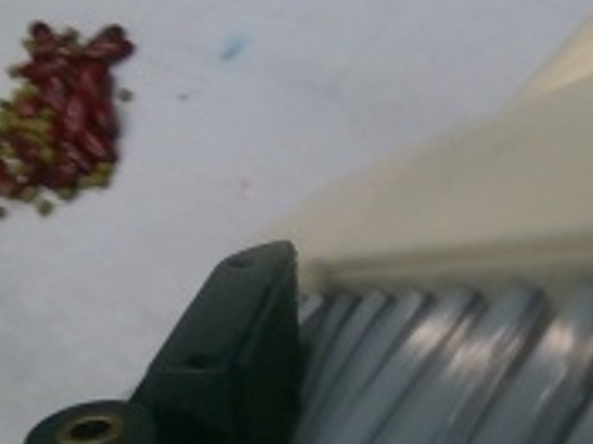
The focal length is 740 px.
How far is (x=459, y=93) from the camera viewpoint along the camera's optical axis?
7.73 inches

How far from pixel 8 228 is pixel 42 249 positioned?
0.019m

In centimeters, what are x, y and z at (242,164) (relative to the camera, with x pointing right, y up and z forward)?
(-1.4, 1.6, 21.4)

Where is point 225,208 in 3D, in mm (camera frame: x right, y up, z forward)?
(-18, 3, 206)

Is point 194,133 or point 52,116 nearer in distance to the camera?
point 194,133

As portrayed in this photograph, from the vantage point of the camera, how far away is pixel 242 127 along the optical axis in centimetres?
22.3

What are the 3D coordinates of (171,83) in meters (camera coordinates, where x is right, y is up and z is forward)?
(-0.039, 0.044, 0.249)

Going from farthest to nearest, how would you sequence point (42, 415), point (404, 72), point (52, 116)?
point (52, 116) > point (404, 72) > point (42, 415)

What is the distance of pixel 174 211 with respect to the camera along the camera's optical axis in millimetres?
213

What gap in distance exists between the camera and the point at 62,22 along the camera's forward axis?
0.299m

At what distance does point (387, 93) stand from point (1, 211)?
0.410ft

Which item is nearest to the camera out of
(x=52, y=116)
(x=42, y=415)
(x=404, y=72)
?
(x=42, y=415)

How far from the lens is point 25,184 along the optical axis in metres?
0.245

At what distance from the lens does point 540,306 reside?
8.4cm

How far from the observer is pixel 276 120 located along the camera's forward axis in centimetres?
21.9

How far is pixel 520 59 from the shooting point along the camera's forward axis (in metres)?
0.195

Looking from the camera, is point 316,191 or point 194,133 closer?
point 316,191

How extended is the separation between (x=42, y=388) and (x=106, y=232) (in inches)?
1.86

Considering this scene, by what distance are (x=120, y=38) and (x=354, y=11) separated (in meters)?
0.087

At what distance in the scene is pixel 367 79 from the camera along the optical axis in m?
0.213

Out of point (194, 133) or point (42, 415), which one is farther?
point (194, 133)

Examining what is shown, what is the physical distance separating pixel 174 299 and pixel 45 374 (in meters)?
0.038

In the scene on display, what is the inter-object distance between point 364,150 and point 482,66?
0.040 m
